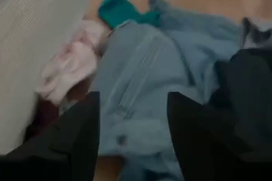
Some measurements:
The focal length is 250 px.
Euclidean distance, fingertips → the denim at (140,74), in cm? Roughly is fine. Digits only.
20
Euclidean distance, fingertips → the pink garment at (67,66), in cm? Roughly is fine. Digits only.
21
